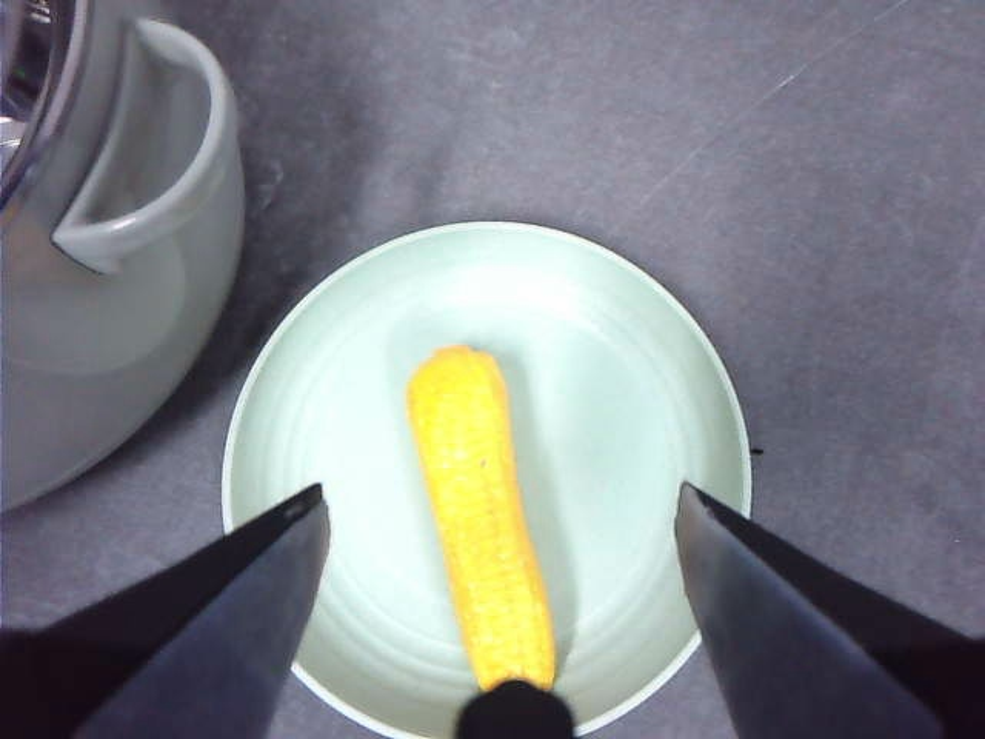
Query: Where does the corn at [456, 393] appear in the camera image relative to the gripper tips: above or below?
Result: The corn at [456, 393] appears above the gripper tips in the camera image.
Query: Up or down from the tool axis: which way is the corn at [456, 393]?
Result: Shift down.
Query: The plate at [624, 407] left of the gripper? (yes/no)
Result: no
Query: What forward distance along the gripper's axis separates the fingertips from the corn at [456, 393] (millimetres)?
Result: 121 mm along the approach axis.
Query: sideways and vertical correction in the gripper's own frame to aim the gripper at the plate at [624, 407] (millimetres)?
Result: You'd move 51 mm right and 49 mm down.
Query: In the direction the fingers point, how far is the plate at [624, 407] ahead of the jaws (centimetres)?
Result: Approximately 15.1 cm.
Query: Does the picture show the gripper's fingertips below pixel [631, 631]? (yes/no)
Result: No.
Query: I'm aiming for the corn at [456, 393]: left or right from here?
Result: Left!
